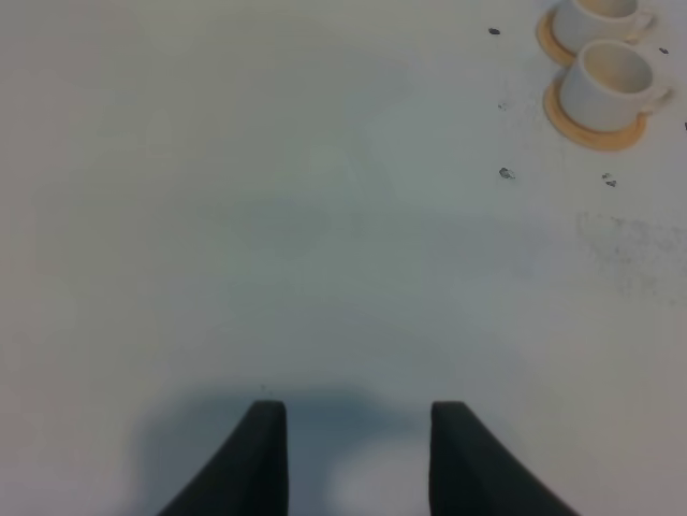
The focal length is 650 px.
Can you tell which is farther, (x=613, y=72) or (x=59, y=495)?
(x=613, y=72)

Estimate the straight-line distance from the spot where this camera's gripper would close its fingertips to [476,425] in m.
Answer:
0.025

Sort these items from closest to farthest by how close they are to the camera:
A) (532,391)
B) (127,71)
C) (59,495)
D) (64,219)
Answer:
1. (59,495)
2. (532,391)
3. (64,219)
4. (127,71)

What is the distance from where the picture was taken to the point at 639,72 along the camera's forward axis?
44.7cm

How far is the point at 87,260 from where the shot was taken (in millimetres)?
367

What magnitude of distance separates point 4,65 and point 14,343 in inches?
8.32

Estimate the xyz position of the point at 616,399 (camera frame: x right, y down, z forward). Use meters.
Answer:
(0.142, 0.073, 0.349)

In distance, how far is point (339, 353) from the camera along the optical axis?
0.350 metres

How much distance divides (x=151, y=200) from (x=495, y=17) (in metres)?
0.311

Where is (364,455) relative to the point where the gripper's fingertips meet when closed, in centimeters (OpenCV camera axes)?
(0.4, 6.5, 19.7)

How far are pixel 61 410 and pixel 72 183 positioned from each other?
0.469 ft

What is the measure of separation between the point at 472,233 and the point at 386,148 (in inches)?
3.29

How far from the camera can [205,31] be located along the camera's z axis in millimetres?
478

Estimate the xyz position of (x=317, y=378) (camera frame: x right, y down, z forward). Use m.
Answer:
(-0.017, 0.061, 0.340)

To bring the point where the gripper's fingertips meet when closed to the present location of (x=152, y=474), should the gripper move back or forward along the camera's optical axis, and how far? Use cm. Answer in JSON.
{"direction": "forward", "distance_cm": 18.3}

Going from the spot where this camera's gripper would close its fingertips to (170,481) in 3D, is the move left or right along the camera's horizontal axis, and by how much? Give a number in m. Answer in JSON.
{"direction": "left", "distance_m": 0.087}

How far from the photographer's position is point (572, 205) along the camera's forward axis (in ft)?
1.388

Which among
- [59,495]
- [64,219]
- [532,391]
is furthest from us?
[64,219]

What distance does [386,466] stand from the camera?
31.9cm

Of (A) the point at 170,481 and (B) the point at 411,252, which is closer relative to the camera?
(A) the point at 170,481

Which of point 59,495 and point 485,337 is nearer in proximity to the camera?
point 59,495

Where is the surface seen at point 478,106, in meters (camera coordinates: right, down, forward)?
(0.092, -0.110, 0.465)

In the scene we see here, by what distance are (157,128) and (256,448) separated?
1.186 feet

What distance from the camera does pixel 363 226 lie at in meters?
0.398

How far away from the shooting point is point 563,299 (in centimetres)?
38.2

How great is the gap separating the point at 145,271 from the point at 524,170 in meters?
0.250

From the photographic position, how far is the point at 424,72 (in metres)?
0.479
